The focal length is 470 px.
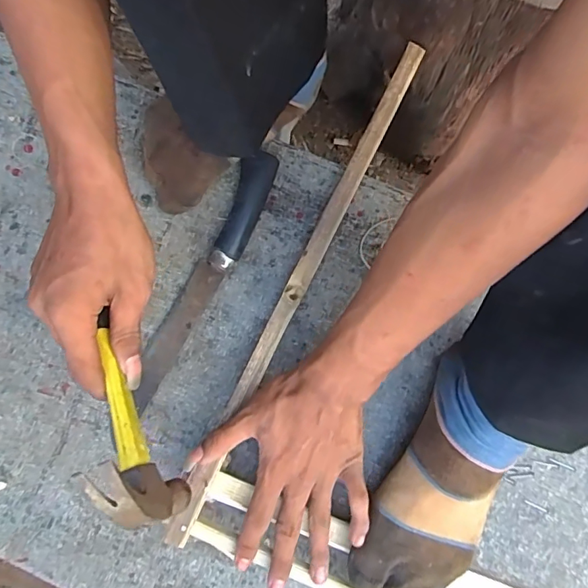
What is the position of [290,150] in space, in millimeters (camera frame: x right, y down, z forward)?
(-4, -143, 470)

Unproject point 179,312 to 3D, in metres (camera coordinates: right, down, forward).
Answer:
(-0.106, 0.017, 0.436)

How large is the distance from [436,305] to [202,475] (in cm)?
23.3

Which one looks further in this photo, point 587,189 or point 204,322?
point 204,322

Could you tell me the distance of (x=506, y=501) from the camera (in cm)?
40.5

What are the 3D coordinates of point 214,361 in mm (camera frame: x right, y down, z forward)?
(-73, 62, 432)

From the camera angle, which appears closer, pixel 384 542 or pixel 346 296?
pixel 384 542

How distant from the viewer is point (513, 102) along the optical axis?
0.224m

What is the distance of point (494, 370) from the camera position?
321 mm

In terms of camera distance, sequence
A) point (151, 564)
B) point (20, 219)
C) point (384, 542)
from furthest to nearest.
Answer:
1. point (20, 219)
2. point (151, 564)
3. point (384, 542)

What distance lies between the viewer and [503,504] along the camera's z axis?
1.327 feet

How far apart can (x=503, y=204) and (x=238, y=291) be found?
10.46 inches

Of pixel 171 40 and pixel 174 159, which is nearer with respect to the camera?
pixel 171 40

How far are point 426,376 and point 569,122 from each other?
26.4 centimetres

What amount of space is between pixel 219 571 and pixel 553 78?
42.1 centimetres

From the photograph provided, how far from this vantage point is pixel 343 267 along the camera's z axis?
1.466ft

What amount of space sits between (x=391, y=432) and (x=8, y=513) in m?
0.345

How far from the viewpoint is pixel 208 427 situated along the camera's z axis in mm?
423

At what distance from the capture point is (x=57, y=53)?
273 mm

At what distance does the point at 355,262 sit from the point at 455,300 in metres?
0.172

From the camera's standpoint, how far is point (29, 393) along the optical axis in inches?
16.86

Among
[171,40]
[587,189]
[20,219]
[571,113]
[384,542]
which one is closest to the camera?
[571,113]

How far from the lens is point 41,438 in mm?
422
